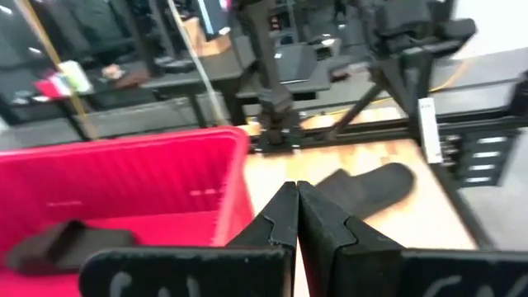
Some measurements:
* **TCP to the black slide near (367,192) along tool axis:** 35 centimetres
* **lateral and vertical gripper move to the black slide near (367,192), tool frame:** right by 18 centimetres and down by 19 centimetres
